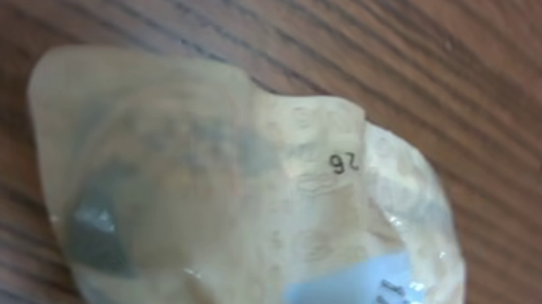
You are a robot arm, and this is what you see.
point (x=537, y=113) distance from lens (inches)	7.1
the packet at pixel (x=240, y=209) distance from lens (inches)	3.8
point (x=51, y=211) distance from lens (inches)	3.7
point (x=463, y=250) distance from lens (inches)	6.7
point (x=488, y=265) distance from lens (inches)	6.9
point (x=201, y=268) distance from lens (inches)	3.4
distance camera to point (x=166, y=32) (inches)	4.5
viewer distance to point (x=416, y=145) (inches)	6.0
